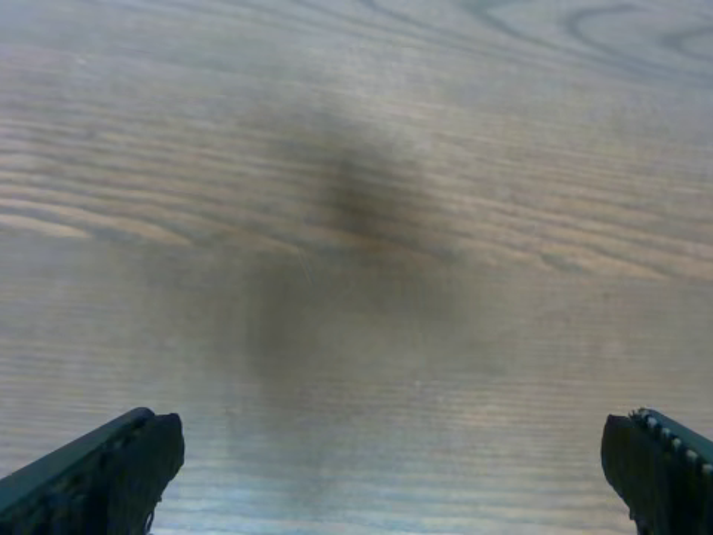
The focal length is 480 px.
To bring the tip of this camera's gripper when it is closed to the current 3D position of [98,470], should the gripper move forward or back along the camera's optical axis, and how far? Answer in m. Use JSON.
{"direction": "back", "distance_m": 0.021}

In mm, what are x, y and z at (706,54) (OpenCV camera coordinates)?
(339, -207, 437)

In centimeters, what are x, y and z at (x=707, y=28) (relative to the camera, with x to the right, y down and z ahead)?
(35.1, -23.9, 45.1)

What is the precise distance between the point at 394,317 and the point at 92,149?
230 millimetres

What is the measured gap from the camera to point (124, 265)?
310 millimetres

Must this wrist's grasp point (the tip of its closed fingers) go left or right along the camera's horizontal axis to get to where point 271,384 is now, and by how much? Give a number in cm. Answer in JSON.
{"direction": "left", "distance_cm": 5.7}

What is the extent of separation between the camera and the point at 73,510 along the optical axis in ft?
0.22

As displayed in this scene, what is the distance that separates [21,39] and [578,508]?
491mm

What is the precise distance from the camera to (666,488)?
2.84 inches

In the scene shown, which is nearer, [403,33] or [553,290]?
[553,290]

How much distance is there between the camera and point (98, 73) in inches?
14.03

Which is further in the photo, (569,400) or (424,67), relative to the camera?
(424,67)

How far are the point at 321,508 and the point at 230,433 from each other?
67mm

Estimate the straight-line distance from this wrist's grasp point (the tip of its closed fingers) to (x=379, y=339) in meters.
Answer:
0.21

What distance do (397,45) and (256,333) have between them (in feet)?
0.85

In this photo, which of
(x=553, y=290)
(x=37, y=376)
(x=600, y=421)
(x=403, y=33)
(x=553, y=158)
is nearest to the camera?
(x=37, y=376)

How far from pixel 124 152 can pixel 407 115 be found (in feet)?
0.67

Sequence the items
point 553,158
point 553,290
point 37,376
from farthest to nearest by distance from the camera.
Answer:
point 553,158 → point 553,290 → point 37,376

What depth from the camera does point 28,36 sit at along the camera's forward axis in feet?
1.19

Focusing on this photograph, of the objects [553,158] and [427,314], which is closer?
[427,314]

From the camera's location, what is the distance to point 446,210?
1.138 feet

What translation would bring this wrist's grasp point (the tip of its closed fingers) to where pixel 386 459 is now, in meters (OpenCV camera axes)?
(0.011, 0.080, 0.189)

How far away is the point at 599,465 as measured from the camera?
0.29m

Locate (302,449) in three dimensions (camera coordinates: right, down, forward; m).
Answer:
(-0.031, 0.105, 0.282)

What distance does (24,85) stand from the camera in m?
0.35

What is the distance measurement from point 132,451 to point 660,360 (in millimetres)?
350

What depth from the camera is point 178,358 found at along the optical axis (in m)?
0.29
